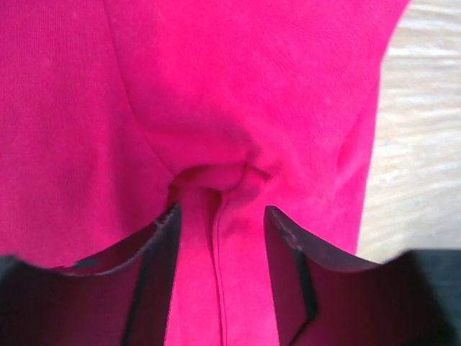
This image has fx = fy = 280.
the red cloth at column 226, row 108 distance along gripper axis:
3.6 cm
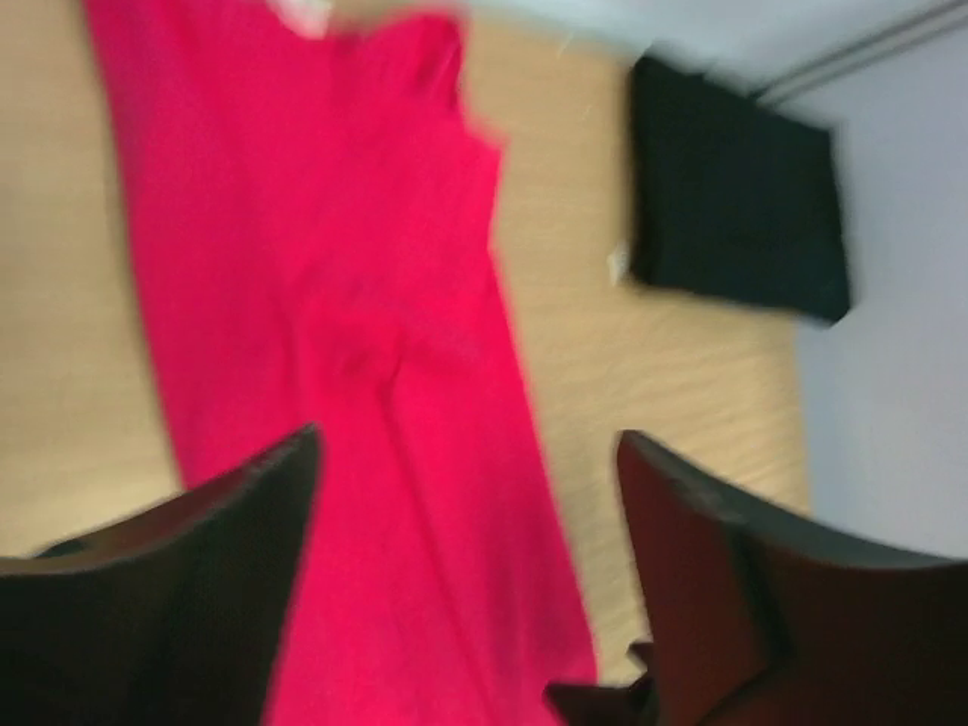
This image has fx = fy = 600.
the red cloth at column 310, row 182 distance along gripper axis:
23.1 cm
